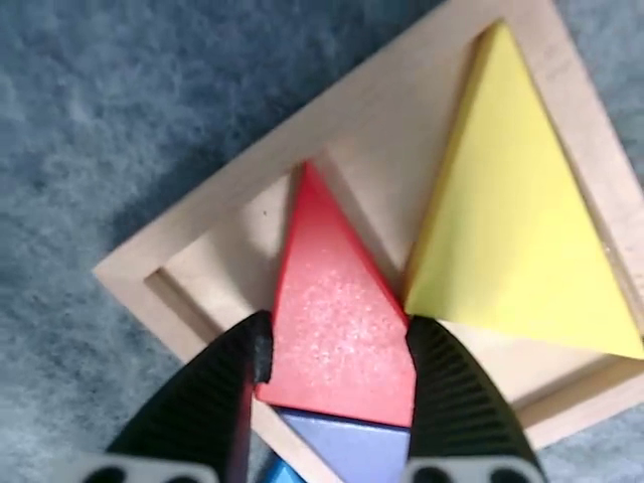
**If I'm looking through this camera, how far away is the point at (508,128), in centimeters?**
About 10.1 cm

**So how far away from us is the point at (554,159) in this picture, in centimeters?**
About 10.4 cm

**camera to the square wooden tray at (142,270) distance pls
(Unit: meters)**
About 0.116 m

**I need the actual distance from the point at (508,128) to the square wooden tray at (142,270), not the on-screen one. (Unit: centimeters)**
About 9.5 cm

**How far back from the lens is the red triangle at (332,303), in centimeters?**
About 11.5 cm

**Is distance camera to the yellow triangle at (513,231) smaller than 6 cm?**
Nope

